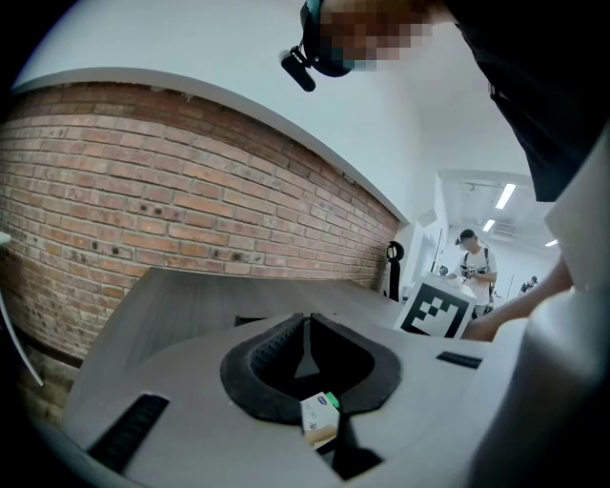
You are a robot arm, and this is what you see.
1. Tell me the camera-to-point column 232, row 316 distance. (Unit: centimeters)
34.0 cm
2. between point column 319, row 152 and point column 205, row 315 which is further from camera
point column 319, row 152
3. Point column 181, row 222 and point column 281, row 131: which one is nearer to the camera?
point column 181, row 222
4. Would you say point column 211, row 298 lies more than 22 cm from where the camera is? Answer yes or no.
yes
